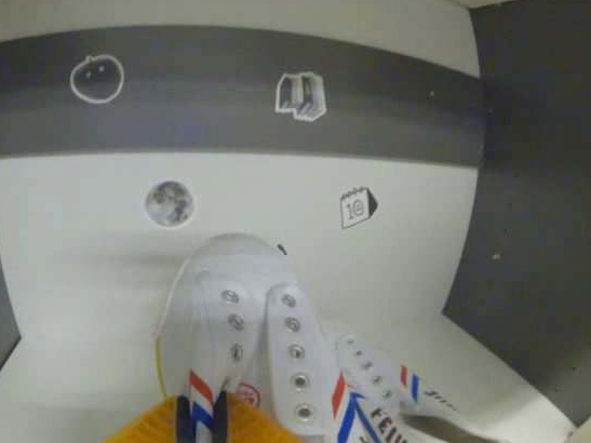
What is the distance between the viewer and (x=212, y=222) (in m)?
0.28

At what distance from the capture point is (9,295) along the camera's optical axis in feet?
0.76

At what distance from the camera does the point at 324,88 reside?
274 millimetres

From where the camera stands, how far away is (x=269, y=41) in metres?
0.25

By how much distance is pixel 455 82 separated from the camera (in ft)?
1.04

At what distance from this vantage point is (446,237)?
370 millimetres

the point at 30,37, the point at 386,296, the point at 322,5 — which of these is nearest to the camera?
the point at 30,37

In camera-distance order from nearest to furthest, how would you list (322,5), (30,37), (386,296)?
(30,37)
(322,5)
(386,296)

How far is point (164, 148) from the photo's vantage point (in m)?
0.25

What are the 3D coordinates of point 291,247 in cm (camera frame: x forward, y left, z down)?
(31.1, 0.3, 2.7)

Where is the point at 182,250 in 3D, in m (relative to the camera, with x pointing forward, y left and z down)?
(0.278, 0.095, 0.028)

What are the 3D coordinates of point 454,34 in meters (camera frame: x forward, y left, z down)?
(0.298, -0.193, -0.224)

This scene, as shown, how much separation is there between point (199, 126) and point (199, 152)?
0.077 ft

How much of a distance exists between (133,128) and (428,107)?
10.87 inches

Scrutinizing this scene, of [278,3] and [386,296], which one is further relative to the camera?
[386,296]

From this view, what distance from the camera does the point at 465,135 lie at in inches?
13.40

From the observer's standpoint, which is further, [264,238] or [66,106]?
[264,238]

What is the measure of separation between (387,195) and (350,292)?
0.12 meters

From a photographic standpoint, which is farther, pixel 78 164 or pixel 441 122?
pixel 441 122

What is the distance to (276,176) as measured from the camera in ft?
0.93

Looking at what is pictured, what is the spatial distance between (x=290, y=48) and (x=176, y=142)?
13.1cm

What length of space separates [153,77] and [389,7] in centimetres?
23.9

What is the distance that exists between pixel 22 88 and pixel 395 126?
0.33m
